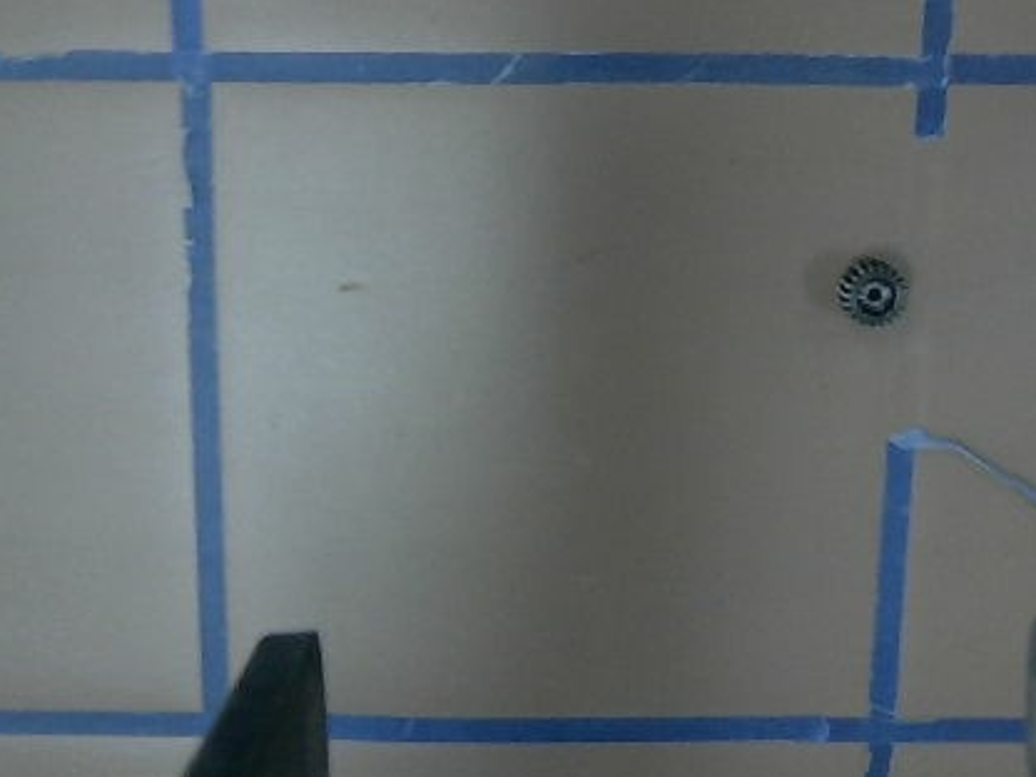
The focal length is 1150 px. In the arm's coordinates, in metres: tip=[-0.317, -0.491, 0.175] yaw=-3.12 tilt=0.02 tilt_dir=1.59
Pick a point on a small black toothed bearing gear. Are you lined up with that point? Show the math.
Small black toothed bearing gear: at (872, 295)
Going straight down, the gripper lands at: (618, 312)
Offset right in the picture ~ 0.086 m
Offset up in the picture ~ 0.004 m
Picture right, in the arm's axes = (cos(yaw), sin(yaw)) = (cos(-3.12), sin(-3.12)) = (-1.000, -0.022)
Picture up, in the arm's axes = (-sin(yaw), cos(yaw)) = (0.022, -1.000)
Move = offset right * picture right + offset up * picture up = 0.086 * (-1.000, -0.022) + 0.004 * (0.022, -1.000) = (-0.086, -0.006) m
Target = tip + move = (-0.317, -0.491) + (-0.086, -0.006) = (-0.403, -0.497) m
Length of the move = sqrt((-0.086)**2 + (-0.006)**2) = 0.086 m
Lined up (within 0.02 m)? 0.086 >= 0.02, so no
